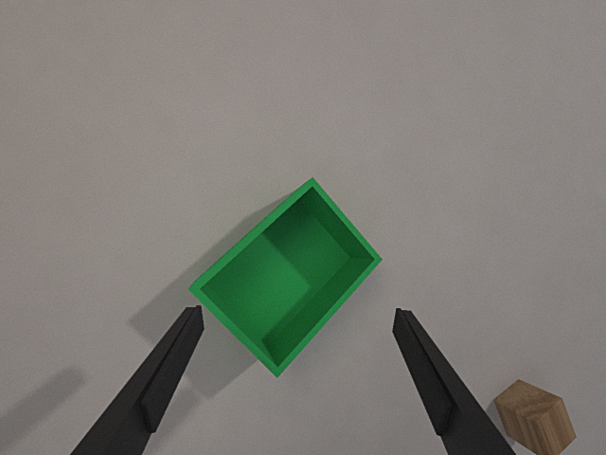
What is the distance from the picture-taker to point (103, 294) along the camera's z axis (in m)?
0.167

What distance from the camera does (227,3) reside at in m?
0.203

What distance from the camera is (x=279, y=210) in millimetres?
163

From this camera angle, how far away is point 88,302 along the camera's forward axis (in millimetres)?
164

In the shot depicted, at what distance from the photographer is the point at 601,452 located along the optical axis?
28.3 centimetres

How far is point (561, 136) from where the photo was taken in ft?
0.992

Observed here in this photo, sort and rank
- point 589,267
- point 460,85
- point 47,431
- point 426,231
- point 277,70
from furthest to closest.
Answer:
1. point 589,267
2. point 460,85
3. point 426,231
4. point 277,70
5. point 47,431

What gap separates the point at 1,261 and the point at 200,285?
0.115 meters

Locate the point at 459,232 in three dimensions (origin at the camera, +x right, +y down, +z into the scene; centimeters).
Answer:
(14.3, 0.5, 25.1)

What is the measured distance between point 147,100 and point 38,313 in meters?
0.145

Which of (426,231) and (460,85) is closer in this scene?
(426,231)

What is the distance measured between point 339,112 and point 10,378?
27.1 cm

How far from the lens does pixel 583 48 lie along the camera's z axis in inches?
12.82

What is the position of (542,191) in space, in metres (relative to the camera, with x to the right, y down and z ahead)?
(0.250, -0.038, 0.286)

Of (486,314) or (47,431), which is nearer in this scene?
(47,431)

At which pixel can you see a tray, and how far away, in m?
(287, 276), 0.198 m

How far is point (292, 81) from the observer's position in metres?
0.214

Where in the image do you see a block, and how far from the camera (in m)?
(535, 418), 0.217 m

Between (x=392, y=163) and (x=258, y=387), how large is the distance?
0.203m
